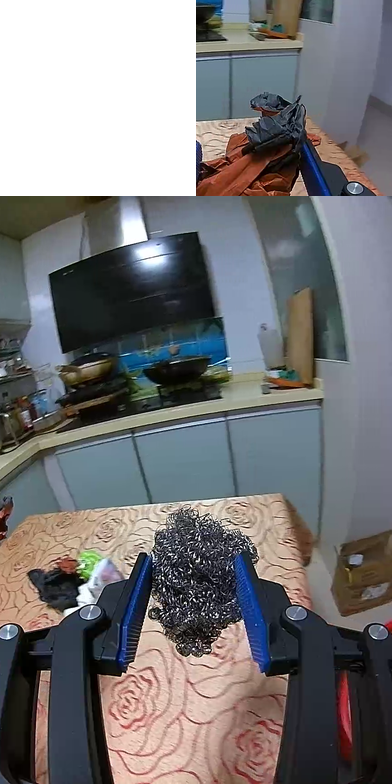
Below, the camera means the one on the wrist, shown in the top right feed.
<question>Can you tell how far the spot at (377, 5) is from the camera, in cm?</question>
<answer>101cm</answer>
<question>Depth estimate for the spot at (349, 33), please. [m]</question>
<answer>0.98m</answer>
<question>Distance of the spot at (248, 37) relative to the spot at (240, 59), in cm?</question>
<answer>19cm</answer>
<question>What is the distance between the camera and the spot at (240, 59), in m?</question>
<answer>1.04m</answer>
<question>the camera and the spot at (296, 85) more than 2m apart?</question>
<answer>nope</answer>
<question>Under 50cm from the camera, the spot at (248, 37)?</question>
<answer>nope</answer>
